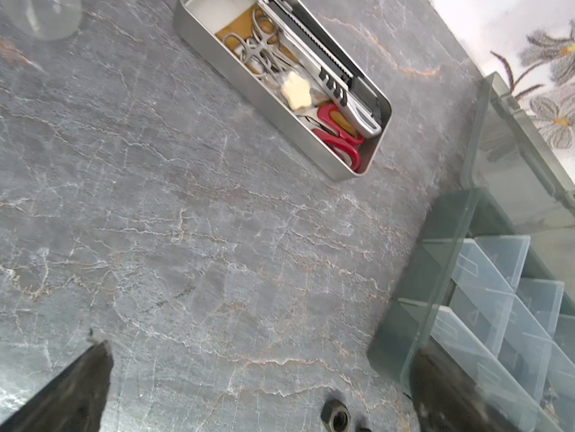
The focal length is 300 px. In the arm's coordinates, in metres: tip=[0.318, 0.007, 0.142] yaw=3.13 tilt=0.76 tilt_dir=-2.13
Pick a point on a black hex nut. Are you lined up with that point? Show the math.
Black hex nut: at (334, 413)
Where the gripper would land if lowered vertically: (175, 295)
Offset right in the picture ≈ 0.127 m
Offset up in the picture ≈ -0.093 m
Picture right, in the arm's axes = (cos(yaw), sin(yaw)) = (cos(3.13), sin(3.13)) = (-1.000, 0.012)
Picture up, in the arm's axes = (-sin(yaw), cos(yaw)) = (-0.012, -1.000)
Move = offset right × picture right + offset up × picture up = 0.127 × (-1.000, 0.012) + (-0.093) × (-0.012, -1.000) = (-0.126, 0.095) m
Goal = tip + move = (0.318, 0.007) + (-0.126, 0.095) = (0.192, 0.102) m
Distance to move = √((-0.126)² + 0.095²) = 0.158 m
Lined up (within 0.02 m)? 0.158 ≥ 0.02, so no
